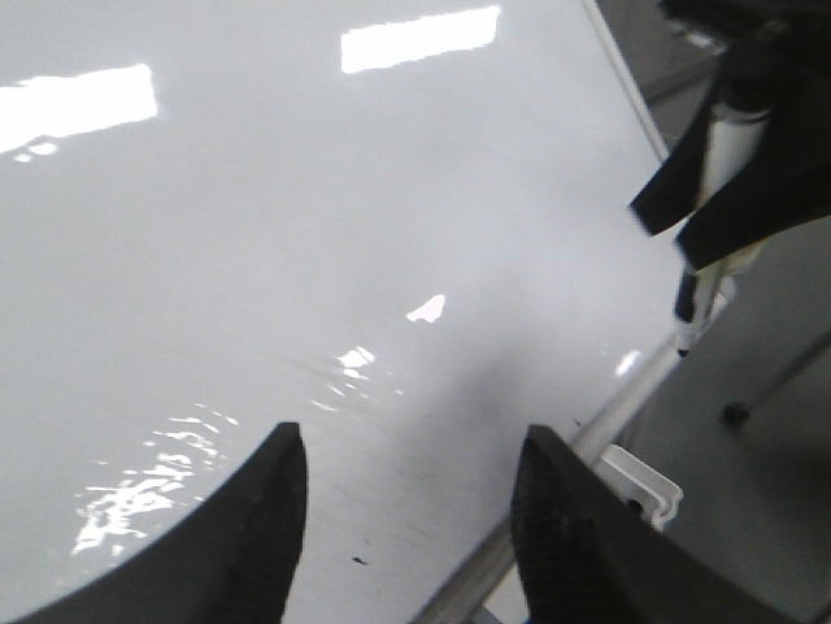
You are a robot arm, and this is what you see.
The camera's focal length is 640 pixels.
| L/R of the marker @ (713, 195) w.r.t. gripper | right |
| wrist frame vert delta from the gripper's centerline to the marker @ (713, 195) (cm) | up by 2.3 |
